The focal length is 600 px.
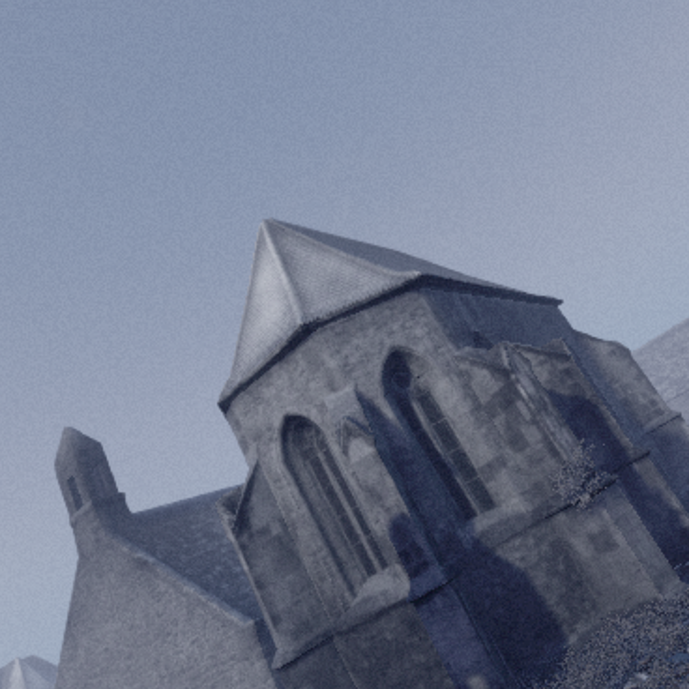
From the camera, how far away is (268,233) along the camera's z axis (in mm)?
15972

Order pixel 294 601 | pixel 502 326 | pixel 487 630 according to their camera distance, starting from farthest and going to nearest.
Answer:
pixel 502 326 → pixel 294 601 → pixel 487 630

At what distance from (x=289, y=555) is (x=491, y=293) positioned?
27.8ft

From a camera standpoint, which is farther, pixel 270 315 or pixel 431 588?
pixel 270 315

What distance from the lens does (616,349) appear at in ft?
65.9

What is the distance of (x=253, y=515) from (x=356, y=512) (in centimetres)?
209

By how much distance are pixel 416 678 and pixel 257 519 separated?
4142mm

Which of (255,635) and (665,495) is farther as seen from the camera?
(255,635)

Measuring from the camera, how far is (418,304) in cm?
1273

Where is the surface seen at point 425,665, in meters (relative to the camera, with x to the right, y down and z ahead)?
(1.45, 5.63, 10.61)

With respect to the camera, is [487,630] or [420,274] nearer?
[487,630]

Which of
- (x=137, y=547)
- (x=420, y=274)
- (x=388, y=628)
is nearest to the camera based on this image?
(x=388, y=628)

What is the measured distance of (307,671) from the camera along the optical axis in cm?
1110

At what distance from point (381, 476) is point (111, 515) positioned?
53.0ft

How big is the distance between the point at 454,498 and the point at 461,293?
534 cm

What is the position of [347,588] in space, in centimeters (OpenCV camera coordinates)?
(8, 472, 1171)

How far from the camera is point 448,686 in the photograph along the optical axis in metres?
10.4

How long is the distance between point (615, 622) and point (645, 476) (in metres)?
3.77

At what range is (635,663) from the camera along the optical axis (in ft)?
27.3

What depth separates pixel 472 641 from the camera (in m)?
9.12

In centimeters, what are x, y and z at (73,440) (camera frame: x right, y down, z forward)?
(-1049, 373, 2379)

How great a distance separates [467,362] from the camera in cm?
1199

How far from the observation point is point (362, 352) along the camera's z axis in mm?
12016
